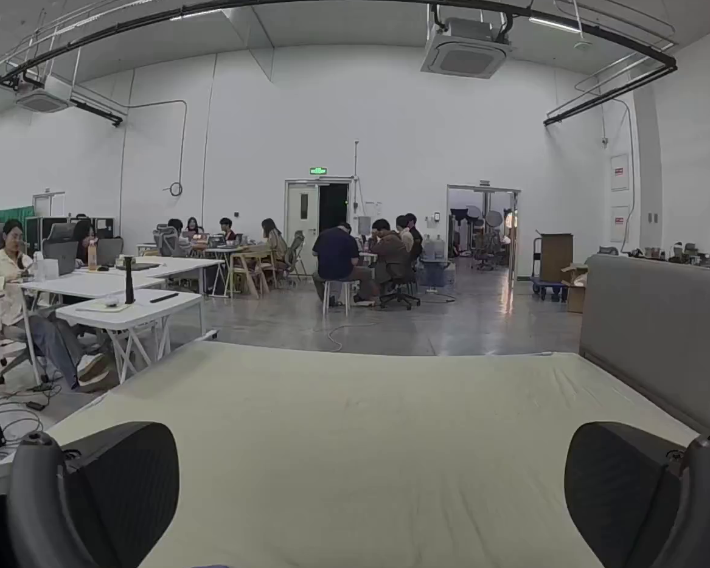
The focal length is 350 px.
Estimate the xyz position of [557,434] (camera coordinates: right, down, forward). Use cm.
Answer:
(60.8, 47.2, 88.2)

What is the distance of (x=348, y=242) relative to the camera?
407.9 centimetres

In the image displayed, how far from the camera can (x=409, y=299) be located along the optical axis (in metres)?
5.025

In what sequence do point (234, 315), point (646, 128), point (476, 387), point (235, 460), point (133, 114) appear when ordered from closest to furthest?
point (235, 460), point (476, 387), point (234, 315), point (646, 128), point (133, 114)

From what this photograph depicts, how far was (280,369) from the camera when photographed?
1423 mm

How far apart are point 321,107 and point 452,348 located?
6086 mm

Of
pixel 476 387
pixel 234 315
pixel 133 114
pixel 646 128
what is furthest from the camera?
pixel 133 114

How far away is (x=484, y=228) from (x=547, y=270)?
253.6 cm

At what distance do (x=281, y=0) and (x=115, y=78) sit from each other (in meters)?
7.477

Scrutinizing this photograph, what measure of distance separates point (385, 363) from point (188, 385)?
0.834 meters

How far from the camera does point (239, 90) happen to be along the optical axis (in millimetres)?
6940

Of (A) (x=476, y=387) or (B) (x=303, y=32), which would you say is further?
(B) (x=303, y=32)

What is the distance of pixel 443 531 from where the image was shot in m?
0.582

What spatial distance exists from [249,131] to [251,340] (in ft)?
18.608

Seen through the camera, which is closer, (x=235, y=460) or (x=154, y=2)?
(x=235, y=460)

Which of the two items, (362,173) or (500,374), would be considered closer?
(500,374)

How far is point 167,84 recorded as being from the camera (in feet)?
22.799

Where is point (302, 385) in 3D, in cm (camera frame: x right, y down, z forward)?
(-19.9, 38.9, 128.0)

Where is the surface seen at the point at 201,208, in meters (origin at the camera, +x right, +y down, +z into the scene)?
(-3.560, -1.699, 7.405)

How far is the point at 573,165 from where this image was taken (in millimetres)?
6836

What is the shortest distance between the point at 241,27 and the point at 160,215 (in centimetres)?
474.1

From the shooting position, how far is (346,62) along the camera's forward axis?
22.163 ft

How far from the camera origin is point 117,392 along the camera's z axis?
1.055m
